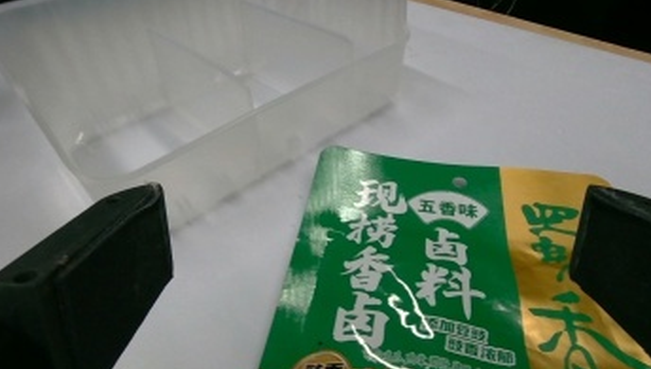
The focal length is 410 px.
Need to know how much deeper the container located at 218,78 is than the sachet located at 424,277. In inches, please. No need to be exact. Digits only.
=> 2
Next, the distance between the container located at 218,78 and the sachet located at 424,277. In inches, please. No need to be exact. Digits only.
=> 6
Using depth, how far is the surface at 86,139 from the surface at 158,167 in inches? No need to be exact. Digits only.
=> 5
camera to the surface at 158,167 distance pls
In inches, please. No need to be exact. Digits only.
=> 7
Is the surface at 86,139 more than 20 inches from where the picture was taken?
=> Nope.
What is the depth value of the surface at 16,131 in inches? No need to be exact. Digits only.
=> 12
In the actual world, the surface at 417,87 is how far from the surface at 428,10 in inches? No need to be exact. Digits only.
=> 7
The surface at 61,63 and the surface at 303,241: distance in inches? No need to be exact. Digits only.
=> 8
